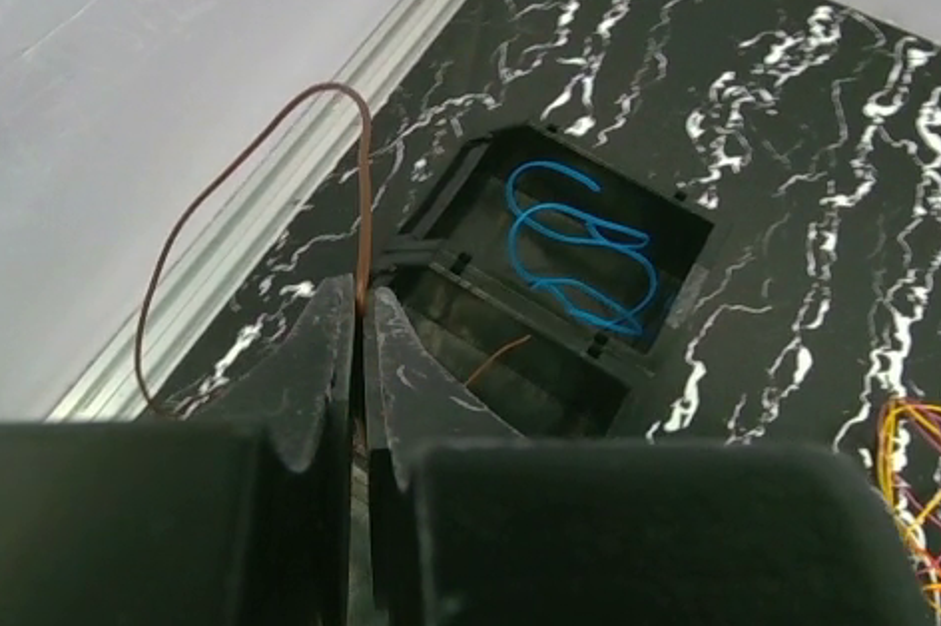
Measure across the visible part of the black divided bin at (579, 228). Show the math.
Physical size: about 18.1 cm
Edge pixels: (427, 197), (666, 356)
Size in pixels = sqrt((666 - 427)^2 + (356 - 197)^2) = 287 px
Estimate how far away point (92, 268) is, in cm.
48.5
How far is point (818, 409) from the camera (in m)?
0.490
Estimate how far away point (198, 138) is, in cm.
51.9
